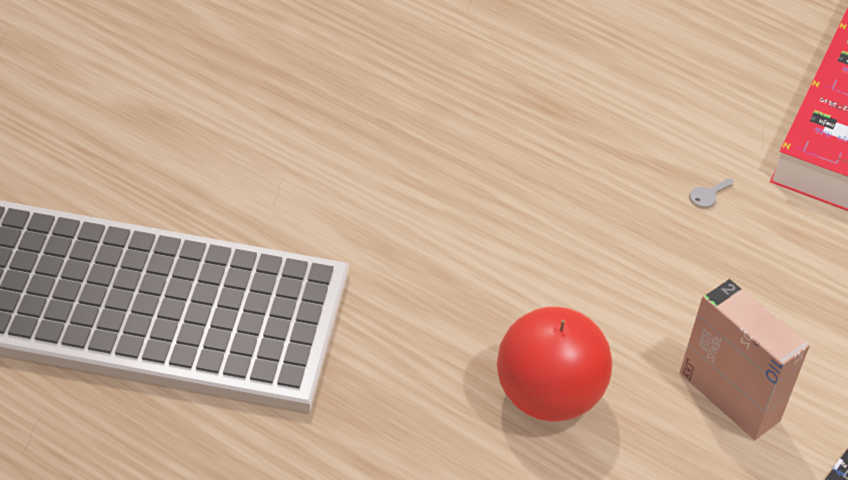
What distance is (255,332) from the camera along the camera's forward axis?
118.0 centimetres

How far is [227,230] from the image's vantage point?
1264 millimetres

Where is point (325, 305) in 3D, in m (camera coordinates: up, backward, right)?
(-0.047, -1.204, -0.070)

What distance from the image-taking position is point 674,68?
55.85 inches

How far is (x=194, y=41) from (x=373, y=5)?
15.8cm

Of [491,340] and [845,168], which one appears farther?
[845,168]

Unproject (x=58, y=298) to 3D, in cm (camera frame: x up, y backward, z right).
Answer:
(-4.1, -119.0, -25.7)

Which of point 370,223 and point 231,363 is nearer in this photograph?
point 231,363

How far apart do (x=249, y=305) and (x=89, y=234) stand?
13.4 centimetres

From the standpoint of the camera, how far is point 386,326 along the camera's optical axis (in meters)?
1.213

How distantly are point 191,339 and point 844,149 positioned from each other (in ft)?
1.735

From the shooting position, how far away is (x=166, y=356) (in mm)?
1162

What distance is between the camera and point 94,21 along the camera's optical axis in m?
1.408

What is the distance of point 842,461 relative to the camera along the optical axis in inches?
45.07

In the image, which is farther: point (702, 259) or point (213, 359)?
point (702, 259)

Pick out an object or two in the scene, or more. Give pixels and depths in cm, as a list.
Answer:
- key (707, 194): 131.8 cm

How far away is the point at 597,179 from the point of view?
132.6 cm

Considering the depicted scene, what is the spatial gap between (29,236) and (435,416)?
12.78 inches
